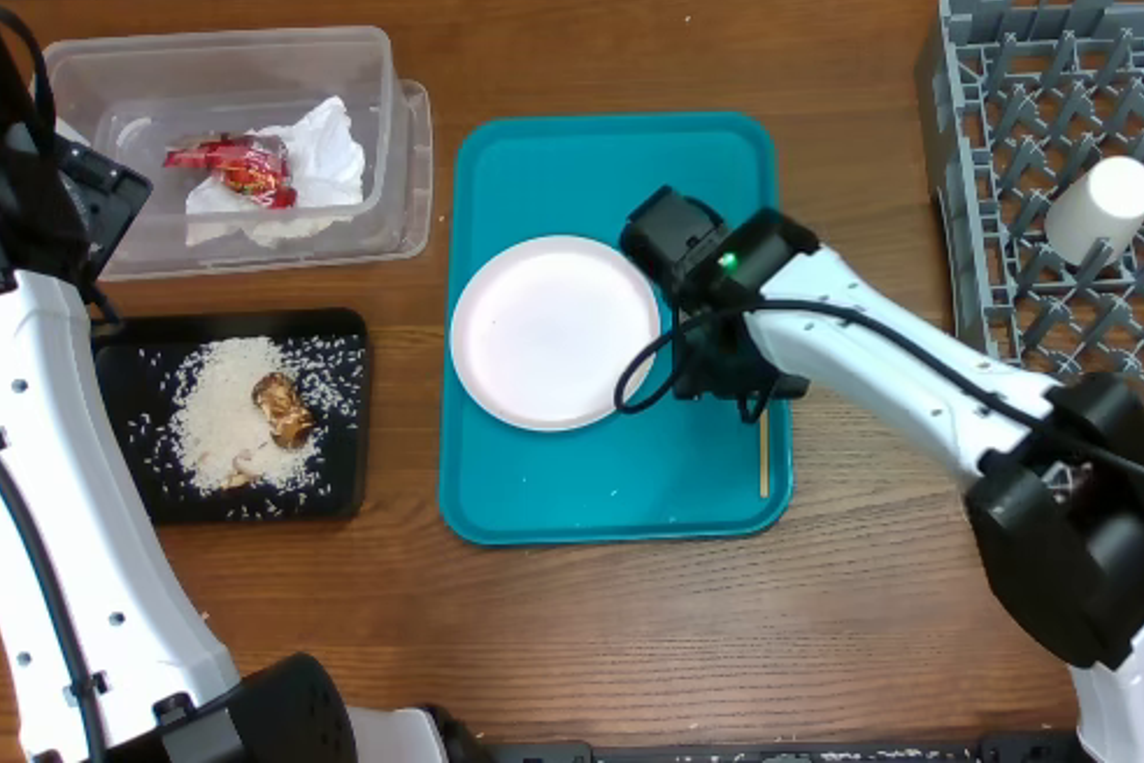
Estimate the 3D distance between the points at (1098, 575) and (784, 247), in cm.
24.6
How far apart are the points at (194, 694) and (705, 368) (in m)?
0.455
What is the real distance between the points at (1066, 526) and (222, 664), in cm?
35.8
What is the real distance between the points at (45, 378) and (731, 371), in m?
0.438
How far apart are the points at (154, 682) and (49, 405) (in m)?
0.109
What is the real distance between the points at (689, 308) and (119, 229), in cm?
31.5
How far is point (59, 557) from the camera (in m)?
0.381
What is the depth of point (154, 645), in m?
0.385
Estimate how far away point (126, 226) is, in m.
0.586
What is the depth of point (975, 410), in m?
0.504
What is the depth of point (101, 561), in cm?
38.5
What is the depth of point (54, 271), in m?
0.420
